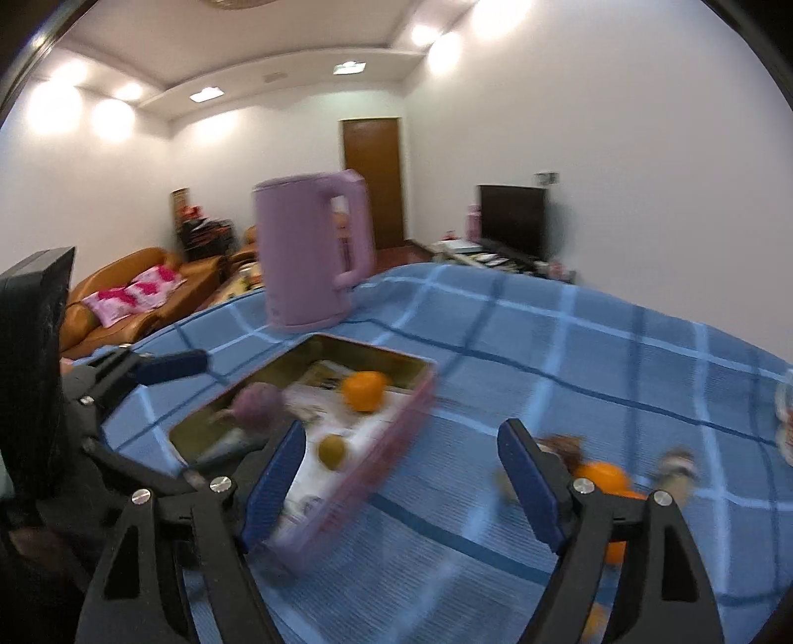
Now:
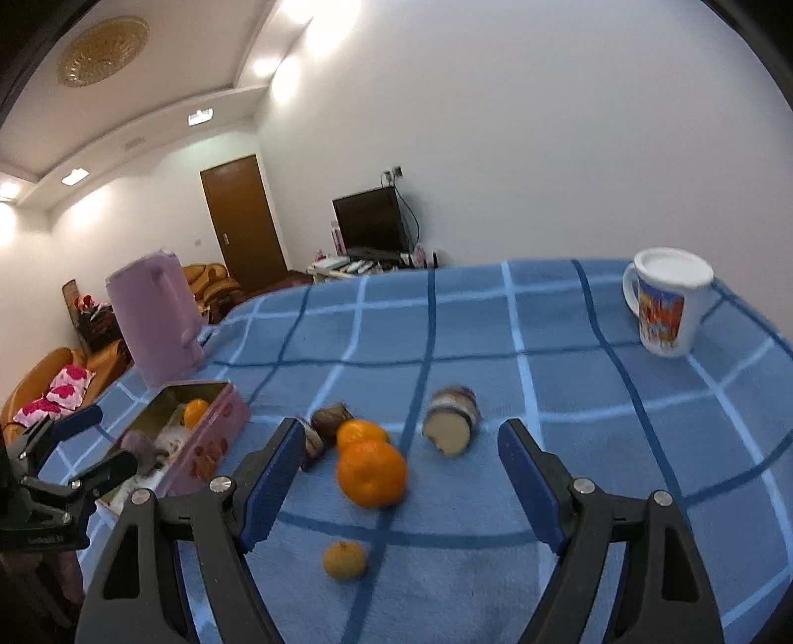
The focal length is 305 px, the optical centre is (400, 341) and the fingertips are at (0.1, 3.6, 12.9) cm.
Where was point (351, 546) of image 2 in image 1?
[599, 614]
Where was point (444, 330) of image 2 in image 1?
[646, 375]
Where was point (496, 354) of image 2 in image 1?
[690, 419]
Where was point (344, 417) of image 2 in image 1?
[583, 452]
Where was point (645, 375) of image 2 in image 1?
[781, 478]
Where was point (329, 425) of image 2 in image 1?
[572, 459]
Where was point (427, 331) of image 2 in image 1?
[629, 370]
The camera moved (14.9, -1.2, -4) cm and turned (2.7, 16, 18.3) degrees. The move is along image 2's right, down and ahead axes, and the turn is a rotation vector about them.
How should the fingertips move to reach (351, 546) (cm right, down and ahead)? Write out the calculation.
In image 1: (599, 614)
Lens distortion: too large to triangulate
Depth by eye: about 15.1 cm
Right of the camera: about -3.0 cm
Down from the camera: about 12.3 cm
Offset = (right, down, depth) - fingertips = (-3.0, 12.3, 15.1) - (0.1, 3.6, 12.9) = (-3.1, 8.7, 2.2) cm
Between the fingers? no
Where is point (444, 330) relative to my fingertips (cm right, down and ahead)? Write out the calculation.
In image 1: (646, 375)
Lens distortion: too large to triangulate
Depth by eye: about 38.4 cm
Right of the camera = (x - centre x) * depth / focal length = (444 - 400) * 38.4 / 305 = 5.5 cm
Down from the camera = (y - centre y) * depth / focal length = (330 - 341) * 38.4 / 305 = -1.4 cm
Offset = (right, down, depth) - fingertips = (5.5, -1.4, 38.4) - (0.1, 3.6, 12.9) = (5.4, -5.0, 25.5) cm
Between the fingers? no
